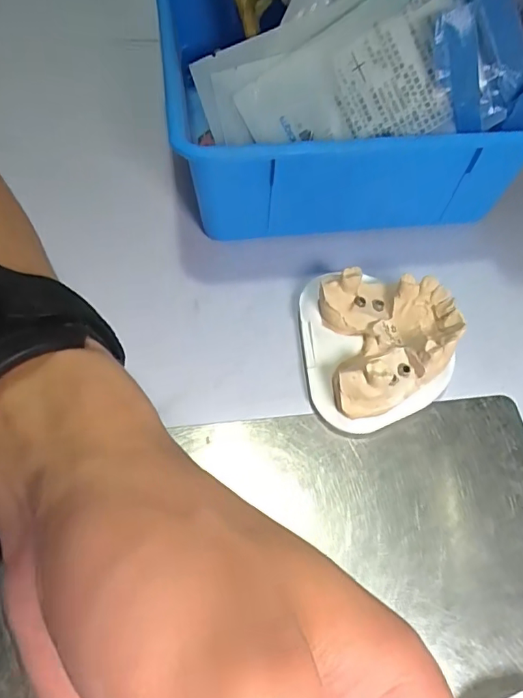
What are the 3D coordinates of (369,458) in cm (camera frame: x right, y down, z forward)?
(4.5, 4.5, 20.9)

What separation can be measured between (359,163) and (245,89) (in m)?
0.064

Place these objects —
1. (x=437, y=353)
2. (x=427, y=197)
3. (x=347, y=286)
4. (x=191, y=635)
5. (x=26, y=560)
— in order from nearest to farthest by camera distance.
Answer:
(x=191, y=635) → (x=26, y=560) → (x=437, y=353) → (x=347, y=286) → (x=427, y=197)

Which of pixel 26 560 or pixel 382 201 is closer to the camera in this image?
pixel 26 560

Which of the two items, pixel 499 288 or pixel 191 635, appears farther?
pixel 499 288

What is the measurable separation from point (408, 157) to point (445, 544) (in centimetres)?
15.8

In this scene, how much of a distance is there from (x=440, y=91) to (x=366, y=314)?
100mm

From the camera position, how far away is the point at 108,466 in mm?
116

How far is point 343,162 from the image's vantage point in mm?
211

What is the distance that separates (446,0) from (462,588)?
0.743 feet

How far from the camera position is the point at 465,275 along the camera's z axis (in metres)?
0.256

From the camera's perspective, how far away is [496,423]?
217mm

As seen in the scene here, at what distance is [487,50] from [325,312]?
0.123 metres

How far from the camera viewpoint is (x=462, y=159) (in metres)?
0.219

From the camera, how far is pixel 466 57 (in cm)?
20.7

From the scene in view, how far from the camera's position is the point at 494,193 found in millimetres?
250

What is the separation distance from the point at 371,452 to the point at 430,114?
0.151 m

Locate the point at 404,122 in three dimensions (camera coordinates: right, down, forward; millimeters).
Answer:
(65, -102, 231)

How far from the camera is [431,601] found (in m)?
0.183

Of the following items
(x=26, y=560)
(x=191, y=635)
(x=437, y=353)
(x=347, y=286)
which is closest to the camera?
(x=191, y=635)

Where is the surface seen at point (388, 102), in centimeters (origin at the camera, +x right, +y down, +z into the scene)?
(5.7, -11.0, 22.7)

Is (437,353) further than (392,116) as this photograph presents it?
No

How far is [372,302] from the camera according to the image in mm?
225
